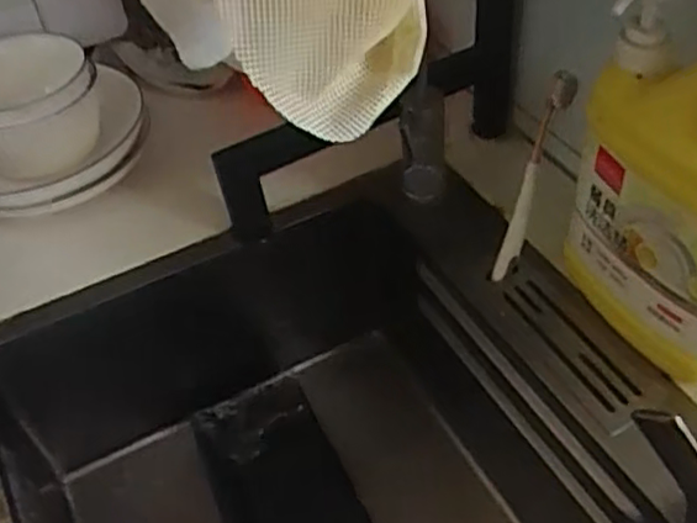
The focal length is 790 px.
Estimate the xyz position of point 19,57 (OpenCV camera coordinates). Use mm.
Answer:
(-295, -183, 717)

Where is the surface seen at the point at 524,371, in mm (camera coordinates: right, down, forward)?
(132, 82, 584)

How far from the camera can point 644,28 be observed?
453mm

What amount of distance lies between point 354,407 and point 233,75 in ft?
1.19

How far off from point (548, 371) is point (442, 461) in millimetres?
271

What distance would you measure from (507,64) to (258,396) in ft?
1.26

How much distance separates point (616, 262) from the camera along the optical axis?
518mm

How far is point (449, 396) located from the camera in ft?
2.59

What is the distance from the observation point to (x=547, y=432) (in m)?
0.58

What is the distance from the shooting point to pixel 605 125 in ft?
1.58

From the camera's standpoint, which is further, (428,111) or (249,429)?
(249,429)

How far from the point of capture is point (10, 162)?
0.72 m

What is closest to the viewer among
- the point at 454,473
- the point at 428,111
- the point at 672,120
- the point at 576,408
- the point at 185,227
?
the point at 672,120

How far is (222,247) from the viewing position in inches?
26.54

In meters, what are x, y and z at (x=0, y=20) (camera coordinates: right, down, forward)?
(-0.305, -0.211, 0.703)

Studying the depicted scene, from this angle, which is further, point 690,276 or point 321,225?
point 321,225

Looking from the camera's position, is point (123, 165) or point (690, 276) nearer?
point (690, 276)

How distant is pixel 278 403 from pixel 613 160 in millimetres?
398

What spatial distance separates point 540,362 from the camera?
577mm

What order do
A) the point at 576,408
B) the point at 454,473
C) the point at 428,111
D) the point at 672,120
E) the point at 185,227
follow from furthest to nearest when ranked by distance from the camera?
the point at 454,473
the point at 185,227
the point at 428,111
the point at 576,408
the point at 672,120

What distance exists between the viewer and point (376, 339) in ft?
2.66

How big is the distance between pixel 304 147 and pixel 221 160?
0.07 m

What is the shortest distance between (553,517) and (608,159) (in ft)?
1.50
